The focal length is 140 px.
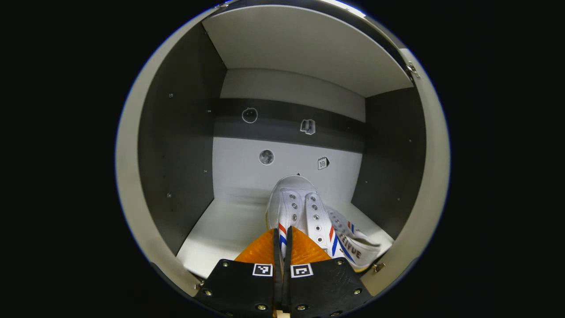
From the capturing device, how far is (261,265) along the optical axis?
67mm

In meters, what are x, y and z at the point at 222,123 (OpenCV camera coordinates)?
(-0.115, -0.084, 0.249)

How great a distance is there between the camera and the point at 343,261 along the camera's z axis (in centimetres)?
6.3

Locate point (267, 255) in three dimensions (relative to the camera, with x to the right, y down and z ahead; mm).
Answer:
(-10, 79, 81)

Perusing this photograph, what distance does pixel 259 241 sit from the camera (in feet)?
0.326

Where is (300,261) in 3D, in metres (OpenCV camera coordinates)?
(0.013, 0.079, 0.073)

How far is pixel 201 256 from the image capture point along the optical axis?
5.33 inches

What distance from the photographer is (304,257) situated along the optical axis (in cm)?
7.8

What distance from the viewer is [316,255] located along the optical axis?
3.14 inches

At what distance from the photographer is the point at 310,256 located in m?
0.078

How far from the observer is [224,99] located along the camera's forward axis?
23.7 cm

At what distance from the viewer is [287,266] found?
6.7 cm
